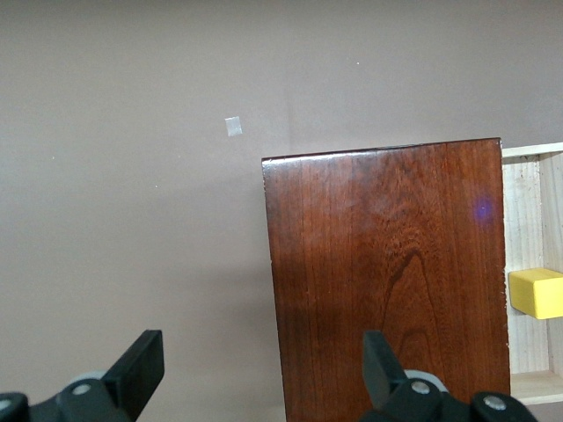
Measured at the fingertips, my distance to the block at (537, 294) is 0.415 meters.
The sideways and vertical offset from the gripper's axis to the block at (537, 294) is 0.324 meters to the right and 0.059 meters down.
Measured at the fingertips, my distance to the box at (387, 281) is 0.242 meters.
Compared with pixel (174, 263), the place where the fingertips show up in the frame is lower.
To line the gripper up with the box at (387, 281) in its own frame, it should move 0.123 meters to the right and 0.029 meters down.
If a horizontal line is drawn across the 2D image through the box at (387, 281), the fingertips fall below it.
